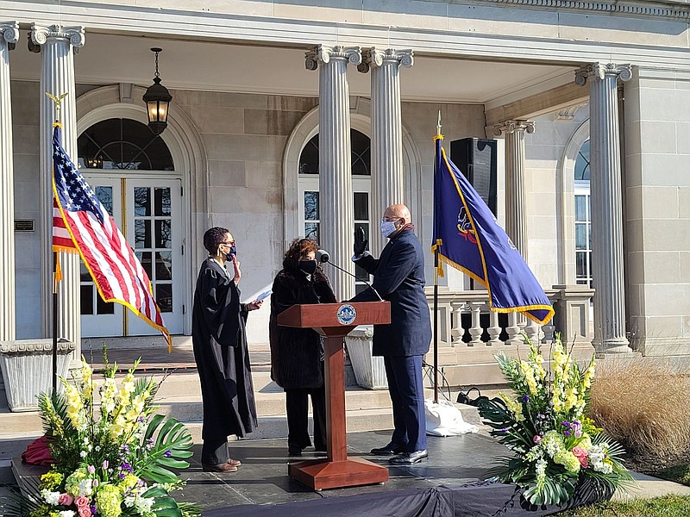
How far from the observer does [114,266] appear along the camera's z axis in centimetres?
745

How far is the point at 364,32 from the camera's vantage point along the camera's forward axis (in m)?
11.2

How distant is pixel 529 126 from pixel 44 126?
28.3ft

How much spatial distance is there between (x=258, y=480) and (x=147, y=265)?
793 cm

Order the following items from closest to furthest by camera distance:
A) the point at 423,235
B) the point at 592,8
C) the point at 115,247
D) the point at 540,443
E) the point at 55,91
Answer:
the point at 540,443 → the point at 115,247 → the point at 55,91 → the point at 592,8 → the point at 423,235

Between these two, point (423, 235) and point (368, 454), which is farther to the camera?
point (423, 235)

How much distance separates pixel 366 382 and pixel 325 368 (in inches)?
140

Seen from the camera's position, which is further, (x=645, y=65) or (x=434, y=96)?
(x=434, y=96)

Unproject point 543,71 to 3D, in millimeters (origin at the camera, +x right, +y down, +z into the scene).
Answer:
(3072, -2885, 13742)

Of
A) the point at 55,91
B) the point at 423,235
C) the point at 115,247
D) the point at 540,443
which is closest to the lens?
the point at 540,443

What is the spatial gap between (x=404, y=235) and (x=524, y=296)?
2.08 meters

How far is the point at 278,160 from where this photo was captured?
14.5m

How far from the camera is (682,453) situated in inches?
314

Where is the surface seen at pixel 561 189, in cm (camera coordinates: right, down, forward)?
(394, -127, 1622)

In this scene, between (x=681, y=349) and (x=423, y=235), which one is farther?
(x=423, y=235)

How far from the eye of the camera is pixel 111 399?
5.18 metres

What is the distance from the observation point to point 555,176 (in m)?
16.2

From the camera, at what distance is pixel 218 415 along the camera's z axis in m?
6.98

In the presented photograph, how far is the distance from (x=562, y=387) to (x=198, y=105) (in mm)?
9294

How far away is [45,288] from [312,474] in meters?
4.65

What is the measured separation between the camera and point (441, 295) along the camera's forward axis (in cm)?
1142

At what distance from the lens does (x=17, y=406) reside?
8.77 m

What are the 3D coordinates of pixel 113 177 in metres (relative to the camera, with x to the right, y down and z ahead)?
(-3.63, -1.27, 13.95)
